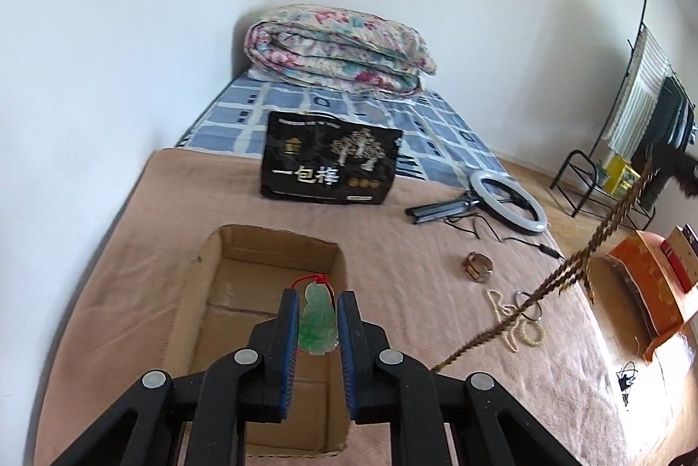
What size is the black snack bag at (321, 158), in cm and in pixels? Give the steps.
Real span ≈ 23.0 cm
Edge pixels: (263, 153), (395, 166)
Span in pixels = √((395 - 263)² + (166 - 153)²) = 133 px
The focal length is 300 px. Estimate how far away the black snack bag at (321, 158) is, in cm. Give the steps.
Depth = focal length × real span / span in pixels = 300 × 23.0 / 133 = 51.9 cm
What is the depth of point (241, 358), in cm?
7.5
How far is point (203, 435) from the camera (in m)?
0.05
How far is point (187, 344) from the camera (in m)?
0.28
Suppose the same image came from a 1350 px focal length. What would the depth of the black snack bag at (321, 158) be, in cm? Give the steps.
Depth = focal length × real span / span in pixels = 1350 × 23.0 / 133 = 233.5 cm
